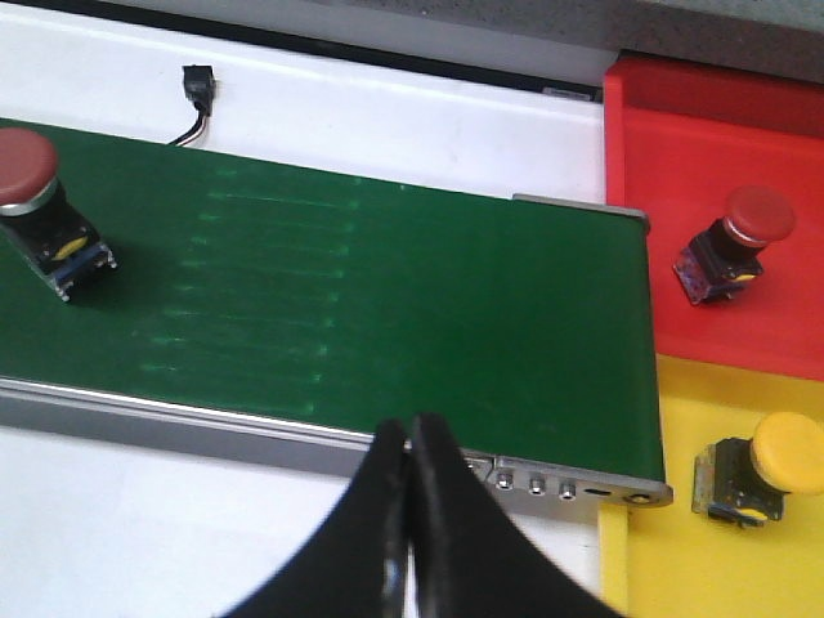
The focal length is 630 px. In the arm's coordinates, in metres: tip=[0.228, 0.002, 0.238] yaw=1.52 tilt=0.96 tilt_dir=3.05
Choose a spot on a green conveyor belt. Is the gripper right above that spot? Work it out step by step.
Green conveyor belt: pixel (276, 290)
Where the gripper would land: (400, 607)
Offset right in the picture: about -0.062 m
Offset up in the picture: about 0.140 m
Picture right, in the arm's axes = (cos(yaw), sin(yaw)) = (cos(1.52), sin(1.52)) = (0.051, 0.999)
Picture up, in the arm's axes = (-sin(yaw), cos(yaw)) = (-0.999, 0.051)
Move = offset right * picture right + offset up * picture up = -0.062 * (0.051, 0.999) + 0.140 * (-0.999, 0.051) = (-0.143, -0.055) m
Goal = tip + move = (0.228, 0.002) + (-0.143, -0.055) = (0.085, -0.053) m
Distance to move = sqrt((-0.143)^2 + (-0.055)^2) = 0.153 m
Lined up (within 0.02 m)? 0.153 >= 0.02, so no
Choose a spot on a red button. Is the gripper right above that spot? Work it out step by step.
Red button: pixel (27, 153)
Where the gripper would land: (400, 607)
Offset right in the picture: about -0.148 m
Offset up in the picture: about 0.147 m
Picture right, in the arm's axes = (cos(yaw), sin(yaw)) = (cos(1.52), sin(1.52)) = (0.051, 0.999)
Picture up, in the arm's axes = (-sin(yaw), cos(yaw)) = (-0.999, 0.051)
Move = offset right * picture right + offset up * picture up = -0.148 * (0.051, 0.999) + 0.147 * (-0.999, 0.051) = (-0.154, -0.140) m
Goal = tip + move = (0.228, 0.002) + (-0.154, -0.140) = (0.074, -0.138) m
Distance to move = sqrt((-0.154)^2 + (-0.140)^2) = 0.208 m
Lined up (within 0.02 m)? 0.208 >= 0.02, so no
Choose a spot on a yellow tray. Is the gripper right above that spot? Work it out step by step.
Yellow tray: pixel (674, 563)
Where the gripper would land: (400, 607)
Offset right in the picture: about 0.142 m
Offset up in the picture: about 0.030 m
Picture right, in the arm's axes = (cos(yaw), sin(yaw)) = (cos(1.52), sin(1.52)) = (0.051, 0.999)
Picture up, in the arm's axes = (-sin(yaw), cos(yaw)) = (-0.999, 0.051)
Move = offset right * picture right + offset up * picture up = 0.142 * (0.051, 0.999) + 0.030 * (-0.999, 0.051) = (-0.023, 0.143) m
Goal = tip + move = (0.228, 0.002) + (-0.023, 0.143) = (0.205, 0.145) m
Distance to move = sqrt((-0.023)^2 + 0.143^2) = 0.145 m
Lined up (within 0.02 m)? 0.145 >= 0.02, so no
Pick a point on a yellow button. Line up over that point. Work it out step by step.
Yellow button: pixel (788, 440)
Where the gripper would land: (400, 607)
Offset right in the picture: about 0.174 m
Offset up in the picture: about 0.066 m
Picture right, in the arm's axes = (cos(yaw), sin(yaw)) = (cos(1.52), sin(1.52)) = (0.051, 0.999)
Picture up, in the arm's axes = (-sin(yaw), cos(yaw)) = (-0.999, 0.051)
Move = offset right * picture right + offset up * picture up = 0.174 * (0.051, 0.999) + 0.066 * (-0.999, 0.051) = (-0.057, 0.177) m
Goal = tip + move = (0.228, 0.002) + (-0.057, 0.177) = (0.171, 0.179) m
Distance to move = sqrt((-0.057)^2 + 0.177^2) = 0.186 m
Lined up already (within 0.02 m)? 0.186 >= 0.02, so no
